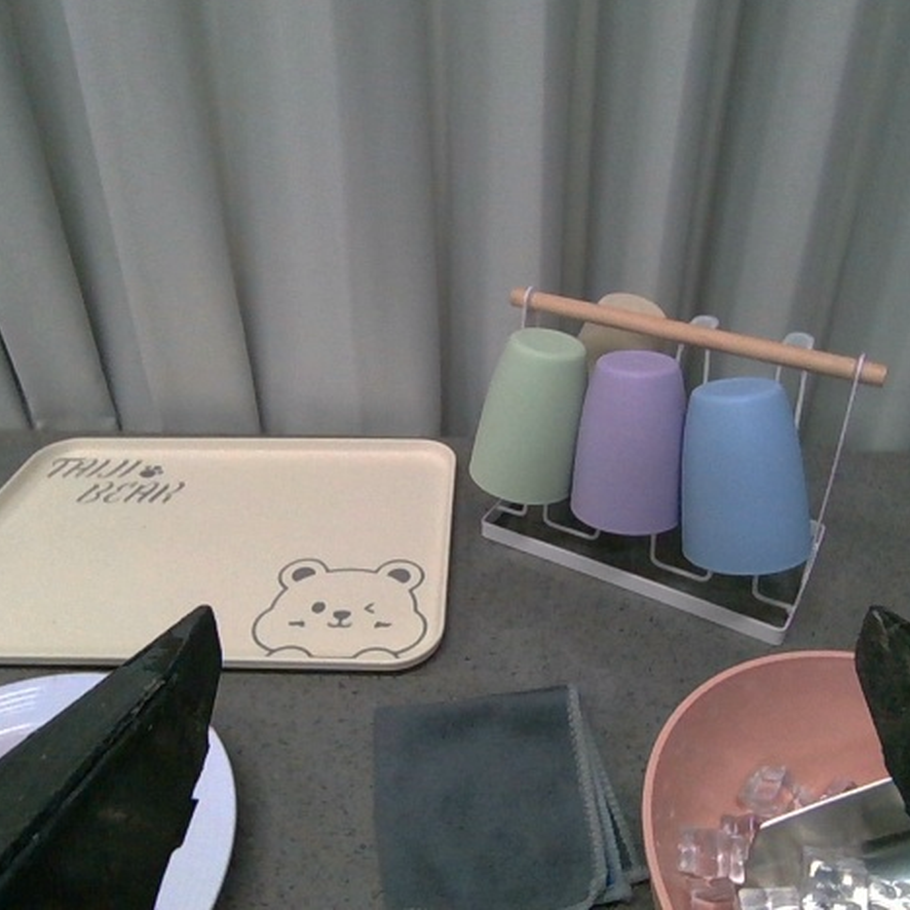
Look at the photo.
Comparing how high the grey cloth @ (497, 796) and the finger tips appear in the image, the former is lower.
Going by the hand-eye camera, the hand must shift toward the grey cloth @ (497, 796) down.
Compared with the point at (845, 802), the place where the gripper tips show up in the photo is higher.
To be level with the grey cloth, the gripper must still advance 184 millimetres.
